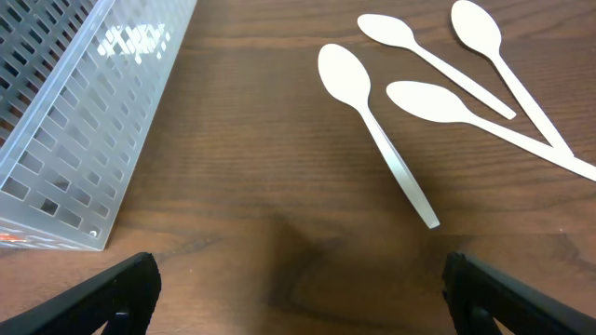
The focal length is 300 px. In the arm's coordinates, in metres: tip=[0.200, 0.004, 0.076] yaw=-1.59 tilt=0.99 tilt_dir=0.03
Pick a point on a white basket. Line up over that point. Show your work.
White basket: pixel (89, 49)
Going straight down, the gripper lands at: (305, 311)
Error right in the picture ≈ -0.124 m
Error up in the picture ≈ 0.130 m
Picture right, in the arm's axes = (cos(yaw), sin(yaw)) = (cos(-1.59), sin(-1.59)) = (-0.019, -1.000)
Picture up, in the arm's axes = (-sin(yaw), cos(yaw)) = (1.000, -0.019)
Move = error right * picture right + error up * picture up = -0.124 * (-0.019, -1.000) + 0.130 * (1.000, -0.019) = (0.132, 0.122) m
Target = tip + move = (0.200, 0.004) + (0.132, 0.122) = (0.332, 0.126) m
Distance to move = sqrt(0.132^2 + 0.122^2) = 0.180 m
Already lined up (within 0.02 m)? 0.180 >= 0.02, so no
